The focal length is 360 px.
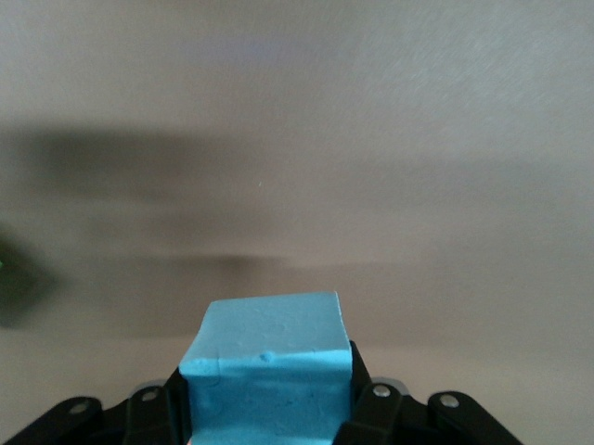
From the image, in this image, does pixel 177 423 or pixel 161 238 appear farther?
pixel 161 238

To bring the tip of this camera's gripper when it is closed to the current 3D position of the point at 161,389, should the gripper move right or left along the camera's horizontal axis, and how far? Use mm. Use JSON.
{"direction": "left", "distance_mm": 33}

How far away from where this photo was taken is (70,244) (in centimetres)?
23.5

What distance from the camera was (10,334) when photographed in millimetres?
255

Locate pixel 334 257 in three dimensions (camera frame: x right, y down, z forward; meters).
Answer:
(0.024, 0.023, 0.246)

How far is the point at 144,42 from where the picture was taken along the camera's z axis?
0.200m

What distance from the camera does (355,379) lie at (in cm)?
12.3

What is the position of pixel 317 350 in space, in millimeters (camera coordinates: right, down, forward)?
(6, 41, 117)

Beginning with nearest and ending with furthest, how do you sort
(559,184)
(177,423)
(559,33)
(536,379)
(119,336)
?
1. (177,423)
2. (559,33)
3. (559,184)
4. (119,336)
5. (536,379)

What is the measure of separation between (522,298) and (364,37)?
0.698 feet

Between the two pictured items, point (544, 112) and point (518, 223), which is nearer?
point (544, 112)

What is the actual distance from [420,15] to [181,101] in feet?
0.479

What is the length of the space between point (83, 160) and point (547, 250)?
0.313 m

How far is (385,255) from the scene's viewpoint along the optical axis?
0.811 ft

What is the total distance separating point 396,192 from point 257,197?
9.0 centimetres

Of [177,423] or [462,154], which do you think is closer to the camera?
[177,423]

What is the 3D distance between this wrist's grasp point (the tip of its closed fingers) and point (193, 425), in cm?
5.1

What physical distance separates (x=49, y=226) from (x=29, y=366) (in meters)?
0.116

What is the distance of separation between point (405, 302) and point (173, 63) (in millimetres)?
218

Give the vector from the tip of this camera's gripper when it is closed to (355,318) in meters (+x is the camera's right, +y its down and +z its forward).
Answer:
(0.052, 0.009, 0.098)

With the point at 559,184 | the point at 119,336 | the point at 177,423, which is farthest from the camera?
the point at 119,336

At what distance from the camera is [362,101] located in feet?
0.705

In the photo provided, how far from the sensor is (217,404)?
11.8cm

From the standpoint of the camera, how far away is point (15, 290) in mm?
245

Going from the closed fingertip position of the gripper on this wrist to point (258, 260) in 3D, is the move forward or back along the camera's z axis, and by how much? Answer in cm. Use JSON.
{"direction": "forward", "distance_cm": 8.1}

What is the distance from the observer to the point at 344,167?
227mm

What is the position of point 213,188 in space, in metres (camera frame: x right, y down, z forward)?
(-0.054, -0.022, 0.228)
